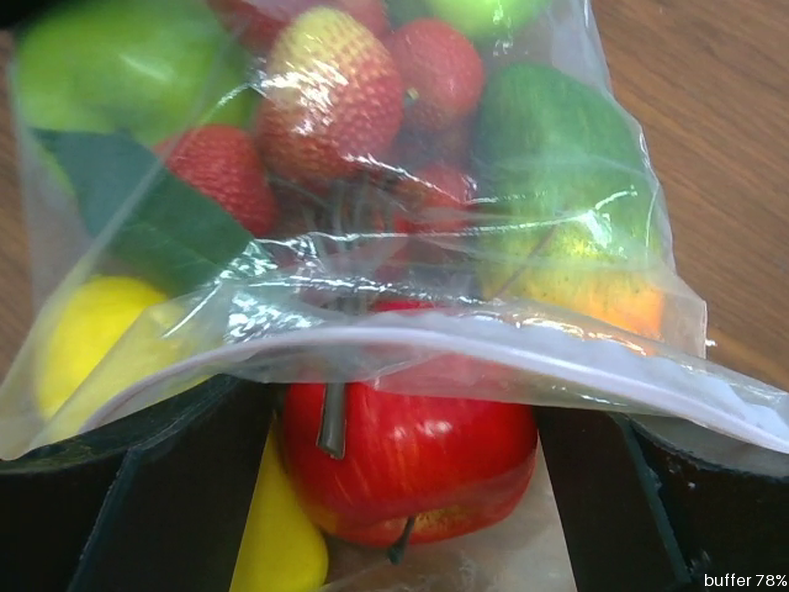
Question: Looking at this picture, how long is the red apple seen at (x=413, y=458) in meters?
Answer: 0.069

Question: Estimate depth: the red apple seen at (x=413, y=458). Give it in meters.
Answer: 0.116

